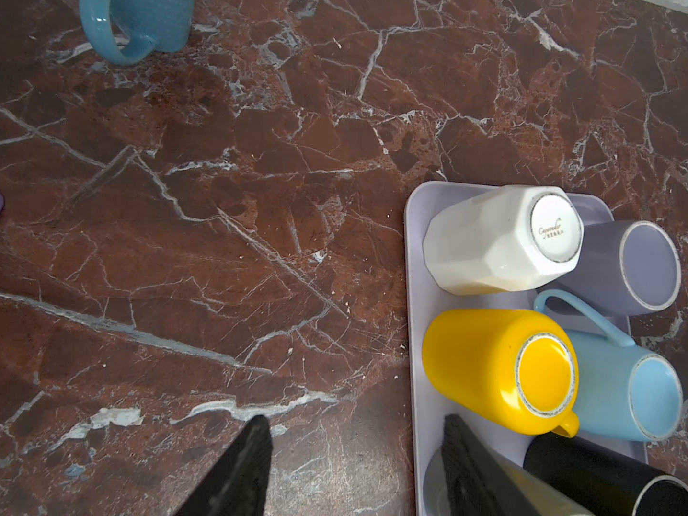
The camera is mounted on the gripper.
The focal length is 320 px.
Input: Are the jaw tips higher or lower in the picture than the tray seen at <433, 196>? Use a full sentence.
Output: In the picture, the jaw tips appear lower than the tray seen at <433, 196>.
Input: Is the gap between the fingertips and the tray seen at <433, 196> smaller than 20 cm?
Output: no
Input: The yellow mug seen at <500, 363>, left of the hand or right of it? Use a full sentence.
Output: Relative to the end effector, the yellow mug seen at <500, 363> falls on the right.
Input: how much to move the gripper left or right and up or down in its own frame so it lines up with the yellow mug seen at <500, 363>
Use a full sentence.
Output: To line the gripper up with the yellow mug seen at <500, 363> in its own frame, it should move 9.7 cm to the right and 7.1 cm down.
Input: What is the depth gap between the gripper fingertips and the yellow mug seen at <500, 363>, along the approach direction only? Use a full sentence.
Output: Ignoring sideways offset, the yellow mug seen at <500, 363> is ahead of the fingertips along the tool axis by 9.7 cm.
